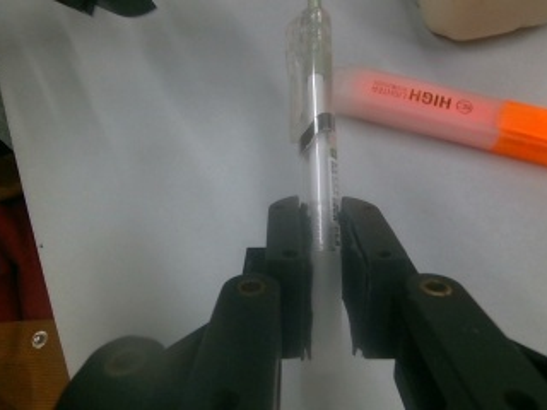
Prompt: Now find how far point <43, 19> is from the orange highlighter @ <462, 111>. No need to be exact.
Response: about 26 centimetres

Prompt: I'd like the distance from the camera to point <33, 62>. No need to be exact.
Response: about 23 centimetres

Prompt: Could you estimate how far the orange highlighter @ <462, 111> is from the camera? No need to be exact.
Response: about 16 centimetres

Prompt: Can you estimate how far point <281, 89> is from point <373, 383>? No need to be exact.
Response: about 15 centimetres

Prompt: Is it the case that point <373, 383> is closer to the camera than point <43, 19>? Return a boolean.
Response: true

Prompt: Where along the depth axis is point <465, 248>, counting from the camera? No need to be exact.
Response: about 16 centimetres

